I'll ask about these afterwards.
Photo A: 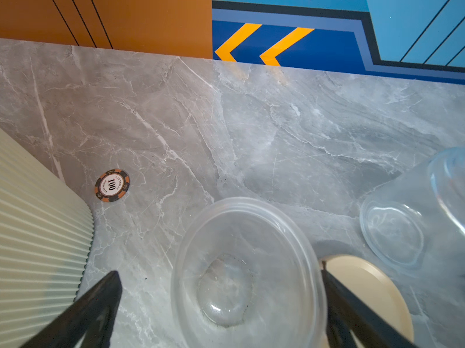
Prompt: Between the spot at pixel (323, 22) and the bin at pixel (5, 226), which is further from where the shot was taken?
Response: The spot at pixel (323, 22).

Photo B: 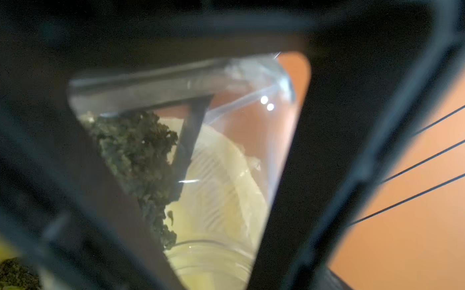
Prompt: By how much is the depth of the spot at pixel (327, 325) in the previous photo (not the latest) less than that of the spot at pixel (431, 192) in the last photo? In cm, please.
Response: 29.4 cm.

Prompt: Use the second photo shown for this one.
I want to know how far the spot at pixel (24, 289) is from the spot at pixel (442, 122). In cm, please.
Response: 62.1 cm.

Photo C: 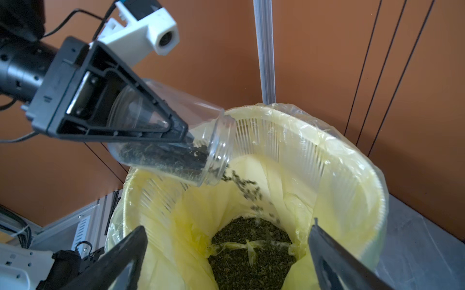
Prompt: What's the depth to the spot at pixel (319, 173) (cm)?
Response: 22.5 cm.

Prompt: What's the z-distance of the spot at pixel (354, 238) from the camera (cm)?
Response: 13.9 cm.

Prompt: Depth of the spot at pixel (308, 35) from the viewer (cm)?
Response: 47.1 cm.

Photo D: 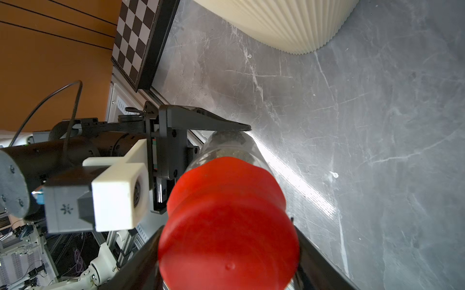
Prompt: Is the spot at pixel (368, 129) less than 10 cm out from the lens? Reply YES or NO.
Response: NO.

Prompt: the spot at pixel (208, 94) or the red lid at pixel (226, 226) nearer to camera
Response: The red lid at pixel (226, 226).

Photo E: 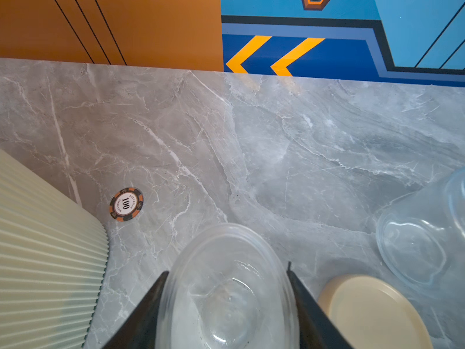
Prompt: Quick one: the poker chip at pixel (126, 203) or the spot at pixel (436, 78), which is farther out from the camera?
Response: The spot at pixel (436, 78).

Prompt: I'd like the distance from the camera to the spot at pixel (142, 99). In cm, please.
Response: 32.7 cm.

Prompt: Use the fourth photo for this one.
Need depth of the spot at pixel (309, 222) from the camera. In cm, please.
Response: 30.6 cm.

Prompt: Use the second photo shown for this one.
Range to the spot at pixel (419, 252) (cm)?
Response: 37.9 cm.

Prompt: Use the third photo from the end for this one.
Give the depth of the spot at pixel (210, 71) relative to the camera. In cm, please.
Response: 59.4 cm.

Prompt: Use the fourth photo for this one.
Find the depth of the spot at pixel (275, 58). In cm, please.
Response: 29.1 cm.

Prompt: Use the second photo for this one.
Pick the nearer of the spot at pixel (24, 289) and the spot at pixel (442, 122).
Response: The spot at pixel (24, 289).

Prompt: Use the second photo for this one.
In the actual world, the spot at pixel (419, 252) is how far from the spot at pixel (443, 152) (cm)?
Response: 14.2 cm.

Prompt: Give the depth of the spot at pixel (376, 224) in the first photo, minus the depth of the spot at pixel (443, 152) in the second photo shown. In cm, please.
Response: -15.5 cm.

